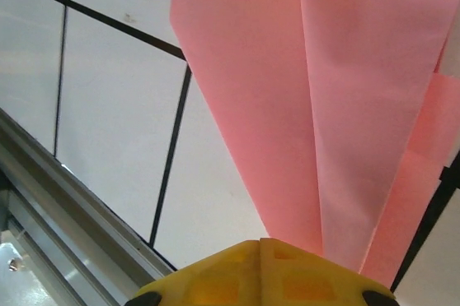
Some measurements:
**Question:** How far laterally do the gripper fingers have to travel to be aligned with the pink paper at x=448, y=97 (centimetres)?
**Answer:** 4.9 cm to the right.

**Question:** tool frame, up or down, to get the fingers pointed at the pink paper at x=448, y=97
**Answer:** Up.

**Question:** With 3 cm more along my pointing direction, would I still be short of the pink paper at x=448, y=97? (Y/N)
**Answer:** N.

